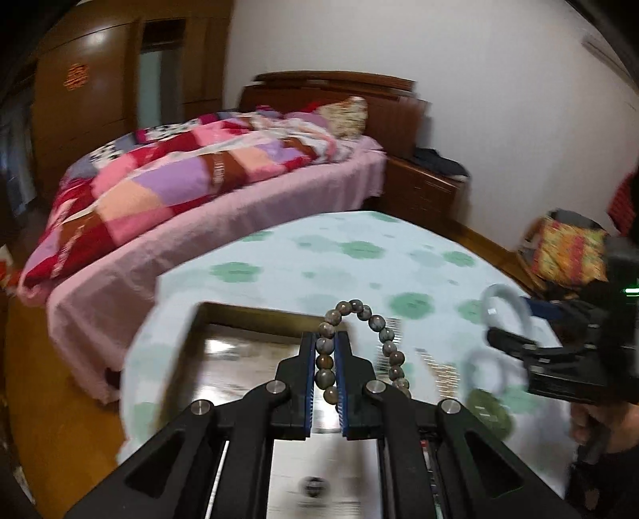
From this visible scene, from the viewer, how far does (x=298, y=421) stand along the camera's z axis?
6.8cm

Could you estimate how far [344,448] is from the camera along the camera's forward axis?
0.555 feet

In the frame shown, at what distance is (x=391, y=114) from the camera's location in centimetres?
142.4

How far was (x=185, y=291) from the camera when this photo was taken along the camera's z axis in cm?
27.4

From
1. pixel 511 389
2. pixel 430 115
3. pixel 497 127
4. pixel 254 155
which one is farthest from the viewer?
pixel 430 115

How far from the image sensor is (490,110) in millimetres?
1134

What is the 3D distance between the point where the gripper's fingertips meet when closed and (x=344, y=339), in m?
0.019

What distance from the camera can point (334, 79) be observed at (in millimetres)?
1574

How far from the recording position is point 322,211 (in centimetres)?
120.7

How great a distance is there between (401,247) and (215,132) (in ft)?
3.663

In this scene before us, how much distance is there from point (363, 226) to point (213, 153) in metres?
0.765

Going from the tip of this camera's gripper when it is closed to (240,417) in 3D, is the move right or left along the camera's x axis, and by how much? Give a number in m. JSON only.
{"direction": "left", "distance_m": 0.025}

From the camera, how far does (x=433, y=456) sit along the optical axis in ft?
0.174

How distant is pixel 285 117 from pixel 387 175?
842mm

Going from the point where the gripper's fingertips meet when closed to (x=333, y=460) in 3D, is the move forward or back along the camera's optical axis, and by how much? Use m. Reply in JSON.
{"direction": "forward", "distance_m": 0.030}

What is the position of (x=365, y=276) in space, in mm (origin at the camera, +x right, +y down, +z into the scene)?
(60, 2, 341)

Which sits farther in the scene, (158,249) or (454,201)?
(454,201)

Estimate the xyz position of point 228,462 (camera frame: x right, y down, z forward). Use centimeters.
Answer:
(-2.4, 4.8, 4.6)

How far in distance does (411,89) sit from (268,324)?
1886 mm

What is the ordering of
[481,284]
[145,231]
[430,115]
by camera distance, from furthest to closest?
[430,115] → [145,231] → [481,284]

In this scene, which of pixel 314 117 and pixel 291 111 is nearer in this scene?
pixel 314 117

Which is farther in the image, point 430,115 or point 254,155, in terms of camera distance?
point 430,115

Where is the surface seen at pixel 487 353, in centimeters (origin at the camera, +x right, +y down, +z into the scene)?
(21.5, 10.3, 25.7)

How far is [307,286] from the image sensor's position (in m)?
0.313

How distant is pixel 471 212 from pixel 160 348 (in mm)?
2038

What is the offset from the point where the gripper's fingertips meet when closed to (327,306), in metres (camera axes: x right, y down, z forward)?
(0.006, 0.002, 0.165)

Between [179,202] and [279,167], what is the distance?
0.488m
